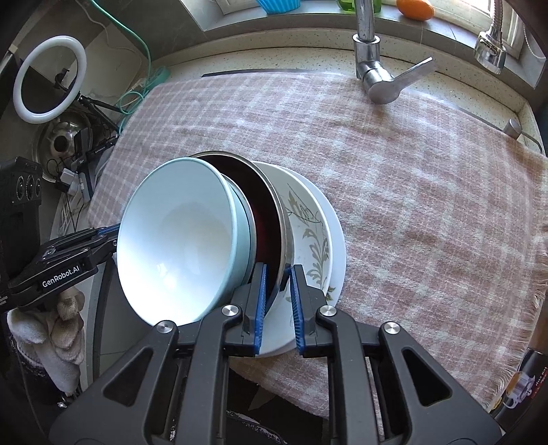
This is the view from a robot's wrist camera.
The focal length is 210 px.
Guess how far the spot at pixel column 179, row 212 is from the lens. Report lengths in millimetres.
147 millimetres.

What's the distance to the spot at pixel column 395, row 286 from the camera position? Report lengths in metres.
0.175 metres.

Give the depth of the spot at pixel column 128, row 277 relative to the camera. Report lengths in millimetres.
124 millimetres.

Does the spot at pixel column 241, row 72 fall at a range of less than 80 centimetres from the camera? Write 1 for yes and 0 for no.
1

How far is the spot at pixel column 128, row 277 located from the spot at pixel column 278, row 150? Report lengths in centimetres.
21.2 centimetres.

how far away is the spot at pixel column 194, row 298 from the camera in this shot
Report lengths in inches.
5.1 inches.

